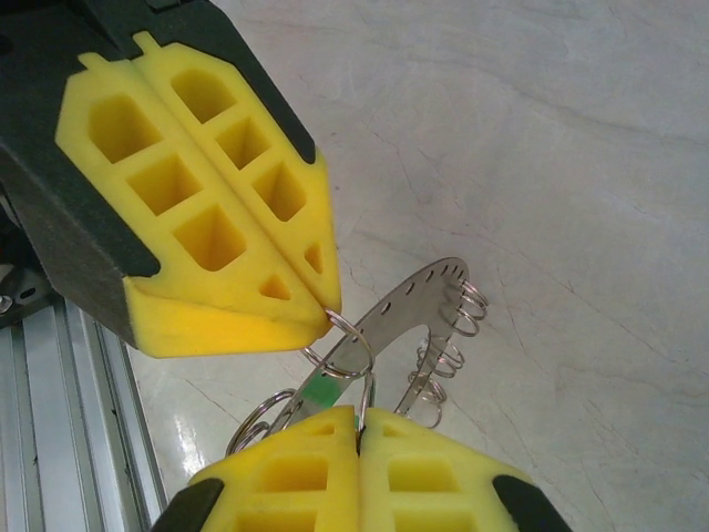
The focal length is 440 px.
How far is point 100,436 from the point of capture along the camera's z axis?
0.811 feet

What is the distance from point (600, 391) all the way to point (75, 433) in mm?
293

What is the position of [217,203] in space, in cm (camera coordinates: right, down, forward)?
(-2.4, -1.2, 8.1)

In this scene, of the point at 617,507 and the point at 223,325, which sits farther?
the point at 617,507

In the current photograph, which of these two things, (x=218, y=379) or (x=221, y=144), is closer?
(x=221, y=144)

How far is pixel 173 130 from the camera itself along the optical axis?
0.261 ft

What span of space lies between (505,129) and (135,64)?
1.022 ft

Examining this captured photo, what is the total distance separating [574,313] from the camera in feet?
0.823

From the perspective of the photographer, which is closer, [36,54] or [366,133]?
[36,54]

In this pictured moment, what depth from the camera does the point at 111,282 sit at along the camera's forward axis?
7.3 cm

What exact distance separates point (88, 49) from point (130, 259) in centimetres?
4.0

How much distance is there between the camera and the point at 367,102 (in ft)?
1.229

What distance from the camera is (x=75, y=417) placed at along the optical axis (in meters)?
0.255

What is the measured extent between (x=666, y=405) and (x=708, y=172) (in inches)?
6.80

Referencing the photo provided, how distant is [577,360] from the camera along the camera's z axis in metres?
0.236

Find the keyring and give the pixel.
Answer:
(413, 300)

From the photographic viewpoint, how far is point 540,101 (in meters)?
0.349

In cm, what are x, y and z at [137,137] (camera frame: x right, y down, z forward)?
(-3.9, -2.4, 8.0)
